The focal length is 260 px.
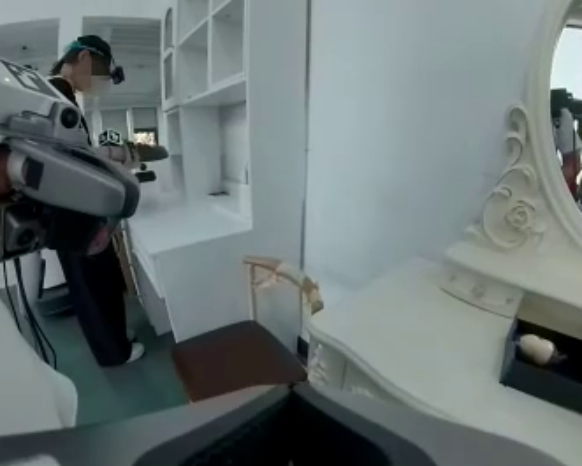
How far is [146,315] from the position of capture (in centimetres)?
162.4

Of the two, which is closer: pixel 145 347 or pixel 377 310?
pixel 377 310

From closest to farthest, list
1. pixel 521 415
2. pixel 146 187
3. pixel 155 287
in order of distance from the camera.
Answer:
1. pixel 521 415
2. pixel 155 287
3. pixel 146 187

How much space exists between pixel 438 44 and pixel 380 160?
1.249 feet

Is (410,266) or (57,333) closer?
(410,266)

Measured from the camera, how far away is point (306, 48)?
921mm

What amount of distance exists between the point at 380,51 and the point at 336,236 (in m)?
0.663

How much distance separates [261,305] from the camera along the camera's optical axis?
109.9 cm

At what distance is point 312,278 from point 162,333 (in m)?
1.018

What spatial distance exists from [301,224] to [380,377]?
2.781ft

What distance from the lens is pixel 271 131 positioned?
0.933 metres

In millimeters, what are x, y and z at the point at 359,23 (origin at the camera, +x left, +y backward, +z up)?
(-221, -754, 698)

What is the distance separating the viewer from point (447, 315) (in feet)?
1.572

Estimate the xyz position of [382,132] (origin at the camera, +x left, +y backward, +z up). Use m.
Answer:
(-0.285, -0.794, 0.320)

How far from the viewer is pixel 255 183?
3.098ft

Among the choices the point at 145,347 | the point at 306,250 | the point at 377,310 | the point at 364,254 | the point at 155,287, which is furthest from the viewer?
the point at 145,347

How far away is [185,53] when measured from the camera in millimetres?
1238

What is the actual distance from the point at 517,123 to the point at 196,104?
138.6cm

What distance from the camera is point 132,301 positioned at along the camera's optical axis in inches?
69.88

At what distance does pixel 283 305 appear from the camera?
123.8 centimetres

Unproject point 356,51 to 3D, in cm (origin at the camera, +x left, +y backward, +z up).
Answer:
(-21.2, -79.4, 60.9)

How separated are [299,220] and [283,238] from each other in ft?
0.353
